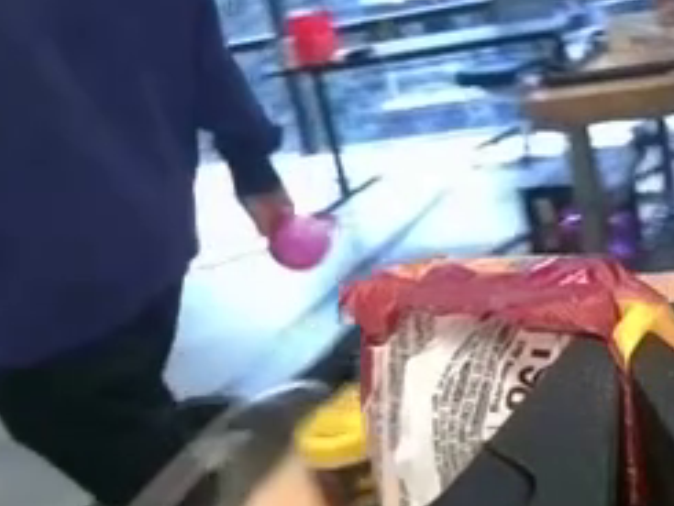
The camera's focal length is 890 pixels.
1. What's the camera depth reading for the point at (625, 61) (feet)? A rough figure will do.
7
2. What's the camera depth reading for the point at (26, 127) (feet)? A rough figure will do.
4
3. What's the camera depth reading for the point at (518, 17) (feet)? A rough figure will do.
14
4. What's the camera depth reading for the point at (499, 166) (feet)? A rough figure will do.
15
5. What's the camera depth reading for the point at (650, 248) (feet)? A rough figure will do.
8
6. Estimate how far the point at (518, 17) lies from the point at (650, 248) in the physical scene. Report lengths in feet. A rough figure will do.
7
